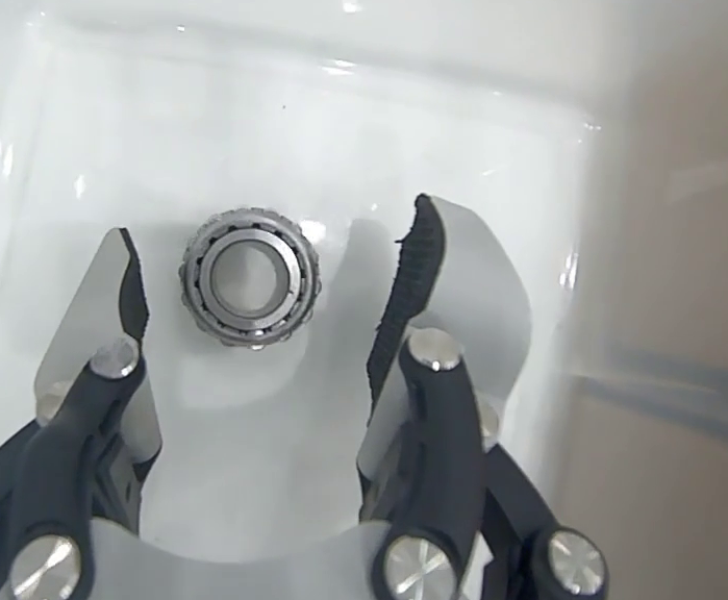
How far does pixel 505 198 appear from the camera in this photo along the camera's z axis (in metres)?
0.150

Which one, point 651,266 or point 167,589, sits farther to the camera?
point 651,266

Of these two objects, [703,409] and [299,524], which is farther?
[299,524]

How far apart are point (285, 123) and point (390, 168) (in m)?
0.032

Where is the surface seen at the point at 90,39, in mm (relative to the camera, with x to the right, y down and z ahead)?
(-77, -73, 122)

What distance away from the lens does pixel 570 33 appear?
119mm

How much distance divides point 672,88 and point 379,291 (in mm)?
89

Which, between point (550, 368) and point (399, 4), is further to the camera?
point (550, 368)

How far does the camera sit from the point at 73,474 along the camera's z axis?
6.6 centimetres

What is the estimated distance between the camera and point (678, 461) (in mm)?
123

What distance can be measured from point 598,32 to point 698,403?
0.276 feet

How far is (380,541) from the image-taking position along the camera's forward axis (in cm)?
6.8

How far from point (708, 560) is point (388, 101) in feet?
0.411

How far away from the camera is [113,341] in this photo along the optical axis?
8.5 centimetres

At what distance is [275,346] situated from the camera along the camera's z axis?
0.141 metres

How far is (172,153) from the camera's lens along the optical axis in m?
0.130

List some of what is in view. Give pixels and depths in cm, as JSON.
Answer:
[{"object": "metal roller bearing", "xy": [251, 293], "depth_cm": 12.5}, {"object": "bin floor", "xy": [230, 142], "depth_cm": 13.3}]

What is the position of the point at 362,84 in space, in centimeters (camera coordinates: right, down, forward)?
(0.0, -6.1, 13.9)
